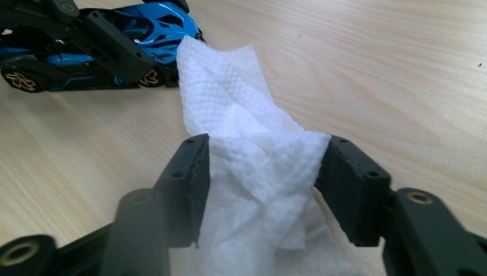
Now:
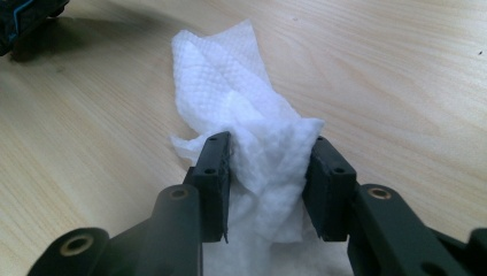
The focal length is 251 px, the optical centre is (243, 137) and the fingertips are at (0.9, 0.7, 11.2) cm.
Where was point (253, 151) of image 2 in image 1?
[259, 161]
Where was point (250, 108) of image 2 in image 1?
[255, 122]
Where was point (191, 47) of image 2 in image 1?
[193, 64]
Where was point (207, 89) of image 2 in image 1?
[211, 105]
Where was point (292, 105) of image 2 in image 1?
[294, 118]
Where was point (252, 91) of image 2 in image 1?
[255, 106]
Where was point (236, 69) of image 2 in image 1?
[239, 85]
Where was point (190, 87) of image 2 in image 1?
[194, 106]
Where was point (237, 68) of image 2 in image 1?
[240, 84]
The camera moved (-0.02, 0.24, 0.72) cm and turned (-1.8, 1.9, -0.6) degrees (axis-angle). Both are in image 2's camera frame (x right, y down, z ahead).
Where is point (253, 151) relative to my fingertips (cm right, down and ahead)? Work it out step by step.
Same point in image 1: (259, 161)
Lens distortion: small
Without the rotation = (259, 161) rotated by (1.8, -1.9, 0.6) degrees = (250, 153)
Disparity in x = 250 - 253 = -3 px, too small to triangulate
Estimated depth ≈ 8.9 cm
Right of the camera = (x - centre x) · depth / focal length = (253 - 243) · 8.9 / 251 = 0.4 cm
Down from the camera = (y - centre y) · depth / focal length = (151 - 137) · 8.9 / 251 = 0.5 cm
From the fingertips = (right, down, depth) - fingertips = (0.4, 0.5, 8.9) - (0.9, 0.7, 11.2) = (-0.5, -0.2, -2.3) cm
If I closed now, would that point be between the fingertips? yes
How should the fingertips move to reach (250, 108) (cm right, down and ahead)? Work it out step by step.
Same point in image 1: (255, 122)
Lens distortion: small
Without the rotation = (255, 122) rotated by (1.8, -1.9, 0.6) degrees = (247, 114)
Disparity in y = 114 - 108 = 6 px, too small to triangulate
Estimated depth ≈ 10.7 cm
Right of the camera = (x - centre x) · depth / focal length = (250 - 243) · 10.7 / 251 = 0.3 cm
Down from the camera = (y - centre y) · depth / focal length = (108 - 137) · 10.7 / 251 = -1.2 cm
From the fingertips = (right, down, depth) - fingertips = (0.3, -1.2, 10.7) - (0.9, 0.7, 11.2) = (-0.6, -1.9, -0.5) cm
If I closed now, would that point be between the fingertips? no
